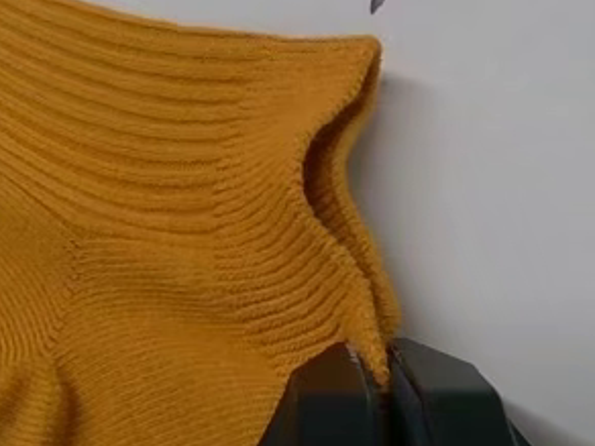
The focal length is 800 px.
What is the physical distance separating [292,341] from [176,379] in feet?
0.054

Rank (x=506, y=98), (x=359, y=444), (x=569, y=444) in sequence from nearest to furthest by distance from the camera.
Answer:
1. (x=359, y=444)
2. (x=569, y=444)
3. (x=506, y=98)

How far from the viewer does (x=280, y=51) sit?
0.122 m

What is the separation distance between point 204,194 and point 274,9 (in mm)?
41

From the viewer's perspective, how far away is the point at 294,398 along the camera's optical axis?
0.255 feet

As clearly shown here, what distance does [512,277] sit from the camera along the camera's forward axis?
4.16 inches

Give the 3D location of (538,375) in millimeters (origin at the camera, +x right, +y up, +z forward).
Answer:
(31, -20, 100)

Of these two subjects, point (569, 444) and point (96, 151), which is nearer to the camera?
point (569, 444)

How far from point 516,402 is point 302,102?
5.1 cm

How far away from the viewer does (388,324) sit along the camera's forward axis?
0.100 meters

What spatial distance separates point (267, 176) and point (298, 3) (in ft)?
0.139

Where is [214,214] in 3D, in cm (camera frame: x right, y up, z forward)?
(-1.2, 0.1, 11.3)

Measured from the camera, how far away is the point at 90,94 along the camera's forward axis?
0.435 feet

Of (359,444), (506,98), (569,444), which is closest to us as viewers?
(359,444)

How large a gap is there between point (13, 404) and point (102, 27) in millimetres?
65

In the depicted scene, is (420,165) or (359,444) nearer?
(359,444)

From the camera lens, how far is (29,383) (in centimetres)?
11.0

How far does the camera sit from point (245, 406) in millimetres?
101

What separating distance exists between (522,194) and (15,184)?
0.080 meters

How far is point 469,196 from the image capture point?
0.112 m

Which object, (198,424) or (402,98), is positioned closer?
(198,424)

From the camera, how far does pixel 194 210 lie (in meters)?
0.115

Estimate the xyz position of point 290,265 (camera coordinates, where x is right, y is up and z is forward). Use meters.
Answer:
(-0.001, -0.006, 0.104)
